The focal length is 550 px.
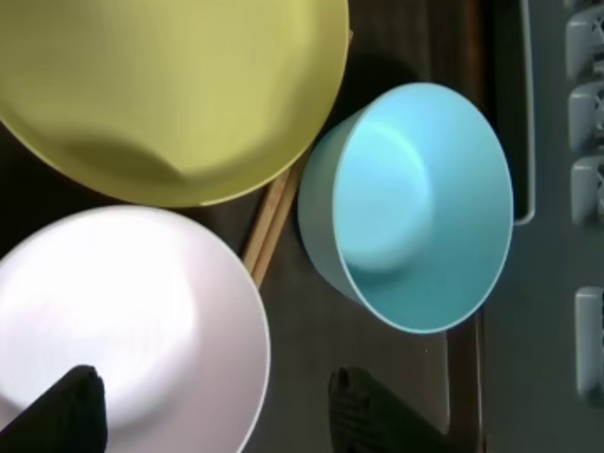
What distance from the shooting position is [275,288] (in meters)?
0.28

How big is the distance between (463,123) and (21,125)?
0.22 metres

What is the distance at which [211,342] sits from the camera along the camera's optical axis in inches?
9.40

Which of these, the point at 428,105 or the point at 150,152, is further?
the point at 428,105

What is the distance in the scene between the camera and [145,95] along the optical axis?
0.775 ft

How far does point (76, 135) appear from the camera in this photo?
21.9 centimetres

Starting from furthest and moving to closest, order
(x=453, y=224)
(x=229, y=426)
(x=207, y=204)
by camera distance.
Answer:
(x=453, y=224), (x=207, y=204), (x=229, y=426)

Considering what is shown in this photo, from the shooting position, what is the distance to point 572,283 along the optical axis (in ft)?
1.08

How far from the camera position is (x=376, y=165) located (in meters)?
0.32

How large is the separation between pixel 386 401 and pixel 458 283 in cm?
23.7

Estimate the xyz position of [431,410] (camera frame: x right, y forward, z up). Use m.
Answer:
(0.075, 0.347, -0.109)

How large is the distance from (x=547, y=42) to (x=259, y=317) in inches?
9.33

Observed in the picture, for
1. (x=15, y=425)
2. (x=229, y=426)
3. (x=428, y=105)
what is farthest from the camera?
(x=428, y=105)

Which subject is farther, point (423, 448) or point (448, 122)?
point (448, 122)

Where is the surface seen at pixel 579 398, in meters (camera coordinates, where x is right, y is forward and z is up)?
(0.150, 0.332, -0.094)

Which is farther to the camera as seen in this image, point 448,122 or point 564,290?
point 564,290

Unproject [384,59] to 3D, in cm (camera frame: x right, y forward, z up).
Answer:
(4.6, 32.1, 9.6)

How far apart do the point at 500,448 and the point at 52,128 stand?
0.33 m

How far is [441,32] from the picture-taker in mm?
346

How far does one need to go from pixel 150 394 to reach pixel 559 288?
0.23 metres

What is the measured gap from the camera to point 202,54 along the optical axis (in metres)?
0.25

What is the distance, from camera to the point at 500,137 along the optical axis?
0.36 meters

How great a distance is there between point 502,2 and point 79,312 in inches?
12.00
